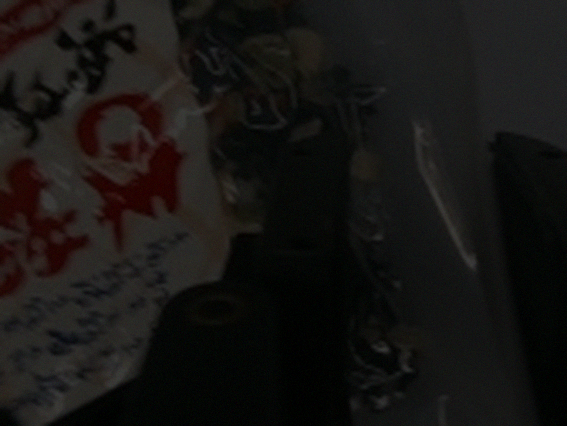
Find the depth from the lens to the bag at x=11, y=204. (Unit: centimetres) 15.4
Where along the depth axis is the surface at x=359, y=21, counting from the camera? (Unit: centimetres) 14.5
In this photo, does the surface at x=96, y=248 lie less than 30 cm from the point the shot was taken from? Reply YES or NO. YES
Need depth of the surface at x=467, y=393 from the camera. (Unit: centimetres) 10.7
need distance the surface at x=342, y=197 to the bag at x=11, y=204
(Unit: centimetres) 8.8
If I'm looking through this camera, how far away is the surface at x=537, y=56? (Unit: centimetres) 13.7
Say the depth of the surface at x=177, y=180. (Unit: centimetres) 14.3
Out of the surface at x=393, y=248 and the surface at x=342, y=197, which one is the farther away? surface at x=393, y=248
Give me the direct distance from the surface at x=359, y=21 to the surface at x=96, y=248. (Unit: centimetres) 6.8
